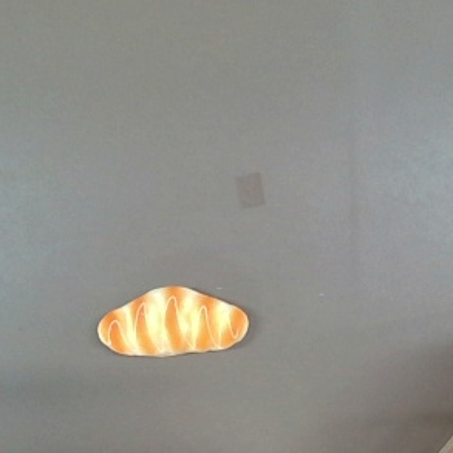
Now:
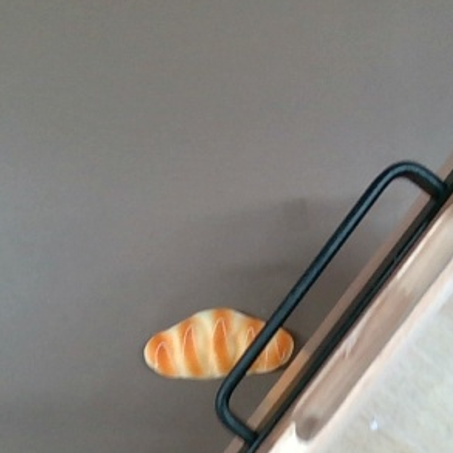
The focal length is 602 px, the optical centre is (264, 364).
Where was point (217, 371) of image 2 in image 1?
[170, 349]
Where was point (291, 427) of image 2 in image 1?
moved
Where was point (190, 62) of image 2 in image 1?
[141, 33]
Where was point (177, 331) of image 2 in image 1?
[129, 309]
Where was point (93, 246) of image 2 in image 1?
[46, 223]
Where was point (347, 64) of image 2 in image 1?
[301, 34]
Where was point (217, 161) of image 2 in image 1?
[169, 136]
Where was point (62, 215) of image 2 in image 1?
[15, 191]
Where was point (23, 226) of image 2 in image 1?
out of view
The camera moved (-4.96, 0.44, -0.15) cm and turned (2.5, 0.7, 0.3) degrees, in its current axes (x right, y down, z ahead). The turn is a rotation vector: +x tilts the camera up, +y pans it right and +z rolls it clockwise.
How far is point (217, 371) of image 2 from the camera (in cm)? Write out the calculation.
In image 1: (170, 349)
Lens distortion: small
Corrected for the turn = (170, 349) rotated by (-2.5, -0.7, -0.3) degrees = (162, 376)
Disparity in x = 162 − 217 = -55 px
Pixels from centre = 162 − 264 = -102 px
Depth = (focal length × move right − pixels from centre × move ahead) ÷ disparity = (602 × (-4.96) − (-102) × (-0.15)) ÷ (-55) = (-2985.92 − 15.3) ÷ (-55) = -3001.22 ÷ (-55) = 54.6 cm
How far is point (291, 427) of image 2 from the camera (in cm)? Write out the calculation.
In image 1: it moved, so can't triangulate
Estimated depth ≈ 24.4 cm
